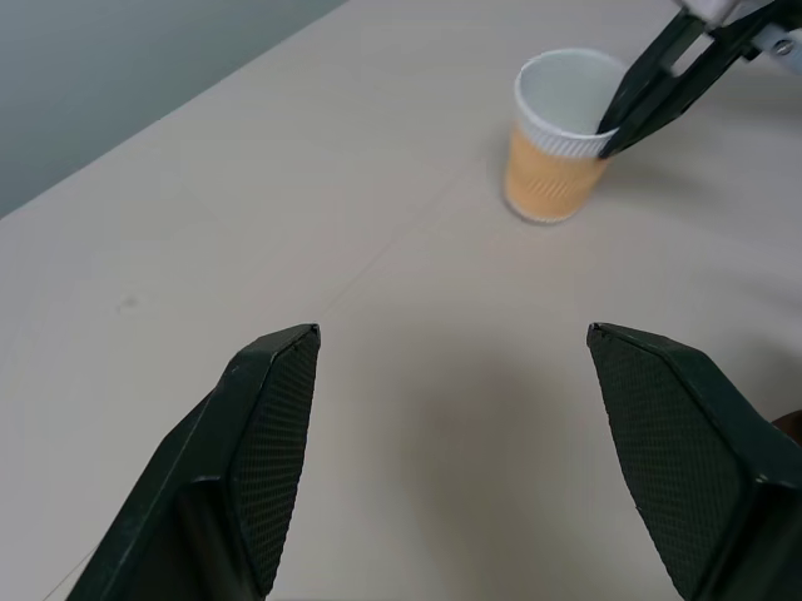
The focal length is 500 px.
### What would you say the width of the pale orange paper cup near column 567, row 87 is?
Approximately 5.3 centimetres

